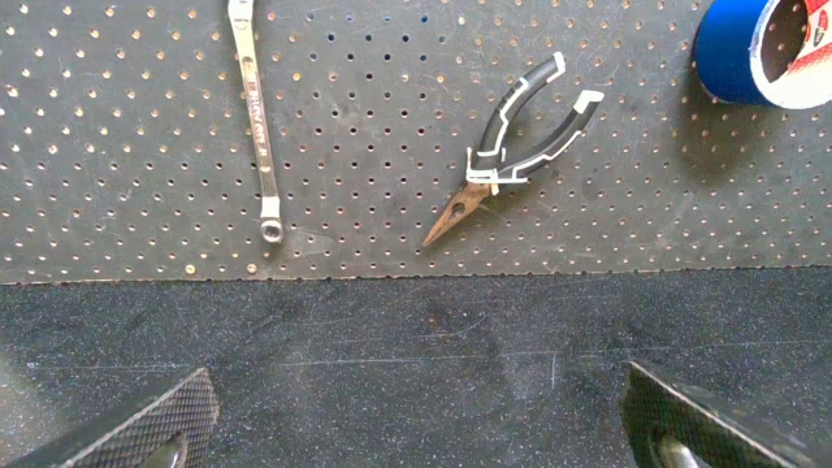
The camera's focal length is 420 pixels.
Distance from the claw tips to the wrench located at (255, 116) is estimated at 25.4 centimeters.
